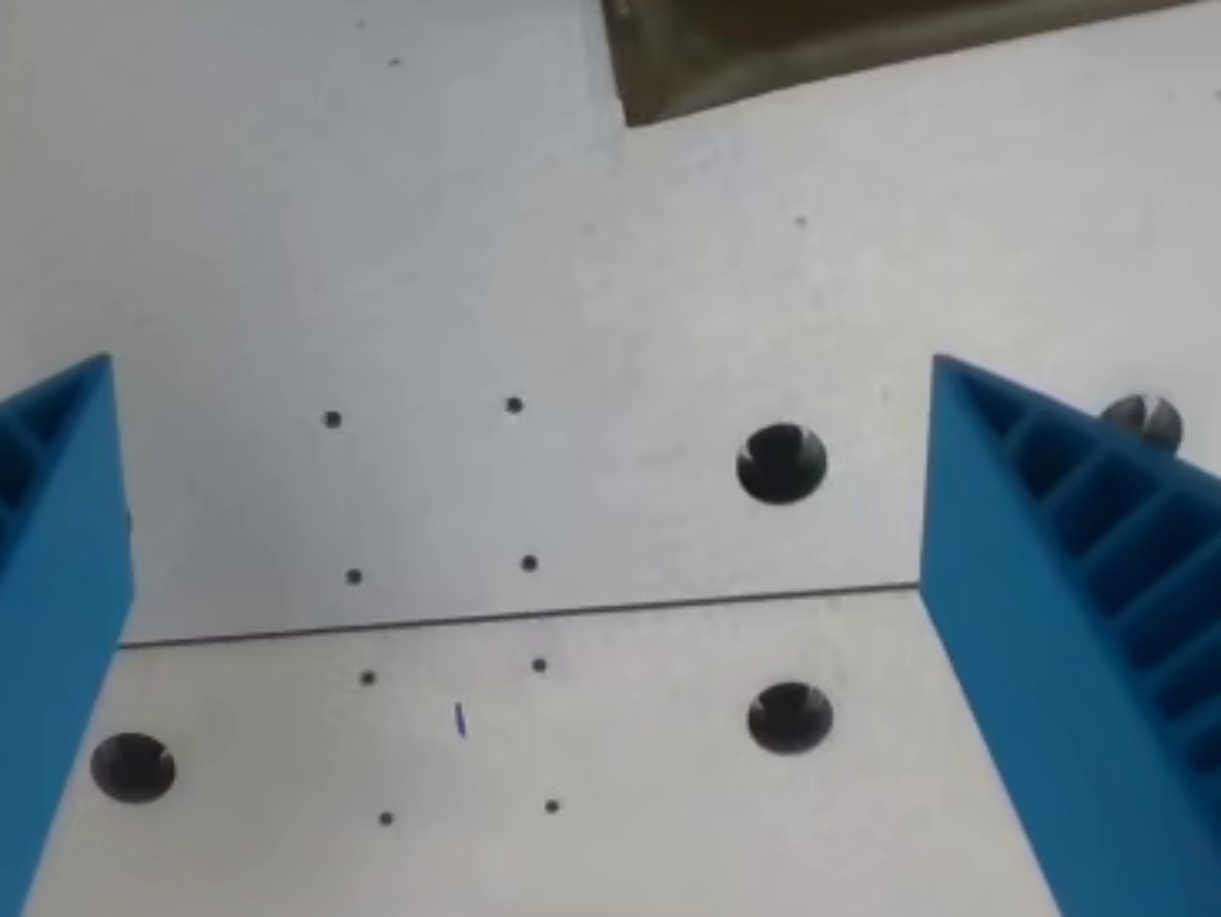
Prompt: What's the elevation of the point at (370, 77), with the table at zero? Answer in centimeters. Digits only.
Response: 0.0

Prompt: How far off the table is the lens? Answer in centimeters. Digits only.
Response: 35.5

